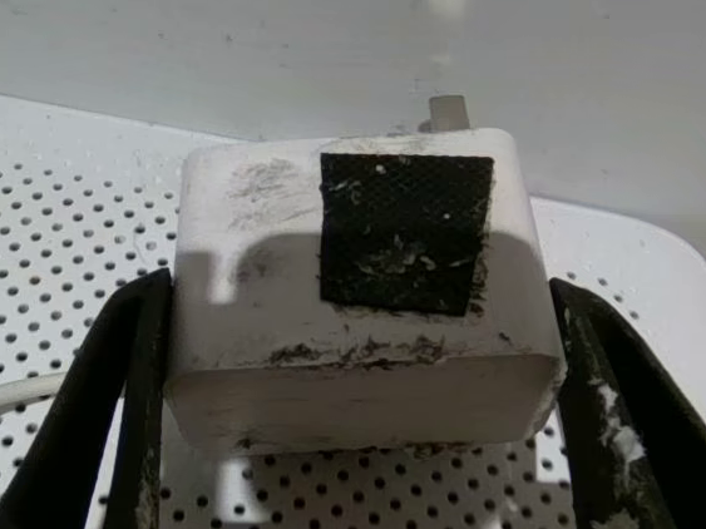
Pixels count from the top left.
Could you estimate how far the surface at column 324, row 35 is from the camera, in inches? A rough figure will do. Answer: Close to 6 inches.
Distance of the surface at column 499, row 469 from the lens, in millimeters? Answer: 146 millimeters.
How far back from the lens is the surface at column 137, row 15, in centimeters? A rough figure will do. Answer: That's 16 centimeters.
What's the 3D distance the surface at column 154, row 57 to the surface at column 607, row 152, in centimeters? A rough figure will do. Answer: I get 9 centimeters.
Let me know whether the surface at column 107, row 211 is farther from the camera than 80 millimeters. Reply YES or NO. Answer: YES
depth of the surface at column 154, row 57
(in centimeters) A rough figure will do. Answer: Estimated at 17 centimeters.
